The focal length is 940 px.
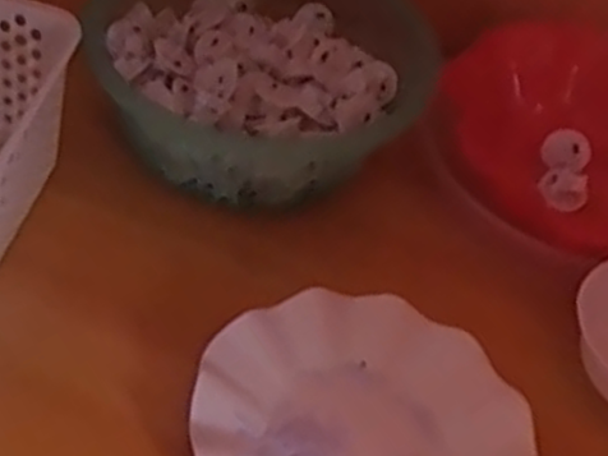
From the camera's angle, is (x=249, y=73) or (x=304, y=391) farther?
(x=249, y=73)

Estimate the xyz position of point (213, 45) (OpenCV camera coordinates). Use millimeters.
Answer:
(-63, -128, 655)

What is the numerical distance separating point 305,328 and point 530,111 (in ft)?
0.923

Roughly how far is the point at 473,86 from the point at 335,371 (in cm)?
26.3

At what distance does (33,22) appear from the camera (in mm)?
583

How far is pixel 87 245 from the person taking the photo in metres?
0.603

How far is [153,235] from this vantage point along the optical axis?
0.609 m

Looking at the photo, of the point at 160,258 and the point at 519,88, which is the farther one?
the point at 519,88

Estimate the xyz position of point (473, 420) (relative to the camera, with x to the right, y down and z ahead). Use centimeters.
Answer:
(9.4, 10.9, 55.9)

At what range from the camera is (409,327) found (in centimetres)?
58.2

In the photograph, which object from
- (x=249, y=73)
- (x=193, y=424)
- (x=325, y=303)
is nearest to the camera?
(x=193, y=424)

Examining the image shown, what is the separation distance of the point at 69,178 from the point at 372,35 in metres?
0.288

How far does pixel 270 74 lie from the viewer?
662 mm

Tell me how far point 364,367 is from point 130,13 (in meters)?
0.304

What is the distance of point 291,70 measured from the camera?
67.6 cm

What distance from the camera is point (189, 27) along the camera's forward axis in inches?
26.11

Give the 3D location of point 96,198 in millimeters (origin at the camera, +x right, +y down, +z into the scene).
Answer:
(-147, -21, 652)

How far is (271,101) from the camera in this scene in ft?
2.111

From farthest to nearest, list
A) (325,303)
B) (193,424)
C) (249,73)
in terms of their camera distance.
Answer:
(249,73), (325,303), (193,424)

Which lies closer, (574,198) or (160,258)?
(160,258)

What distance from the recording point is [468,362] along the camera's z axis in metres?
0.574

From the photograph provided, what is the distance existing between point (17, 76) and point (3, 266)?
0.434 ft

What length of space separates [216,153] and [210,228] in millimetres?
53
